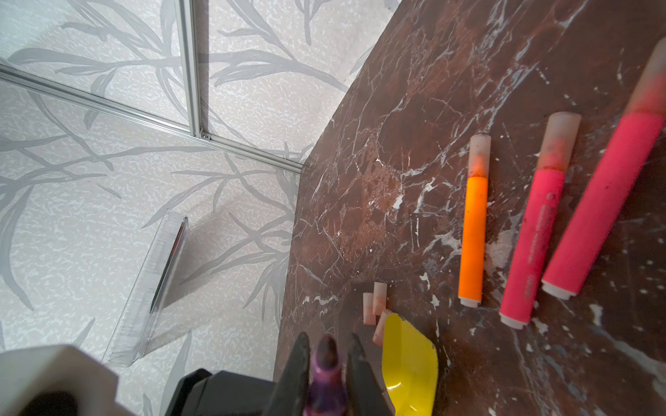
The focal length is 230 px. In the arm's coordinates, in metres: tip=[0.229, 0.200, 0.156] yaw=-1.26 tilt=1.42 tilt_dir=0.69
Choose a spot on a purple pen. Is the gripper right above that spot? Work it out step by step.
Purple pen: at (326, 375)
Going straight down, the gripper lands at: (550, 364)
Error right in the image: about 0.020 m (as if seen from straight overhead; perspective puts the point's pixel left of the landing spot)
Error up in the image: about -0.013 m
Image right, in the arm's axes = (cos(yaw), sin(yaw)) = (cos(-1.26), sin(-1.26)) = (0.306, -0.952)
Image up, in the arm's axes = (-sin(yaw), cos(yaw)) = (0.952, 0.306)
Move = error right * image right + error up * image up = 0.020 * (0.306, -0.952) + (-0.013) * (0.952, 0.306) = (-0.006, -0.023) m
New position = tip + move = (0.229, 0.200) + (-0.006, -0.023) = (0.223, 0.177) m
Length of the move = sqrt((-0.006)^2 + (-0.023)^2) = 0.024 m
Lined up (within 0.02 m)? 0.024 >= 0.02, so no
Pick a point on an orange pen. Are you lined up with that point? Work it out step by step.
Orange pen: at (476, 222)
Going straight down, the gripper lands at: (550, 364)
Error right in the image: about 0.005 m (as if seen from straight overhead; perspective puts the point's pixel left of the landing spot)
Error up in the image: about 0.091 m
Image right, in the arm's axes = (cos(yaw), sin(yaw)) = (cos(-1.26), sin(-1.26)) = (0.306, -0.952)
Image up, in the arm's axes = (-sin(yaw), cos(yaw)) = (0.952, 0.306)
Move = error right * image right + error up * image up = 0.005 * (0.306, -0.952) + 0.091 * (0.952, 0.306) = (0.088, 0.023) m
New position = tip + move = (0.229, 0.200) + (0.088, 0.023) = (0.317, 0.223) m
Length of the move = sqrt(0.088^2 + 0.023^2) = 0.091 m
Lined up (within 0.02 m)? 0.091 >= 0.02, so no
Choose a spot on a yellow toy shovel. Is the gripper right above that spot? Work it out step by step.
Yellow toy shovel: at (406, 368)
Going straight down, the gripper lands at: (550, 364)
Error right in the image: about -0.112 m
Error up in the image: about 0.012 m
Image right, in the arm's axes = (cos(yaw), sin(yaw)) = (cos(-1.26), sin(-1.26)) = (0.306, -0.952)
Image up, in the arm's axes = (-sin(yaw), cos(yaw)) = (0.952, 0.306)
Move = error right * image right + error up * image up = -0.112 * (0.306, -0.952) + 0.012 * (0.952, 0.306) = (-0.023, 0.110) m
New position = tip + move = (0.229, 0.200) + (-0.023, 0.110) = (0.206, 0.310) m
Length of the move = sqrt((-0.023)^2 + 0.110^2) = 0.112 m
Lined up (within 0.02 m)? 0.112 >= 0.02, so no
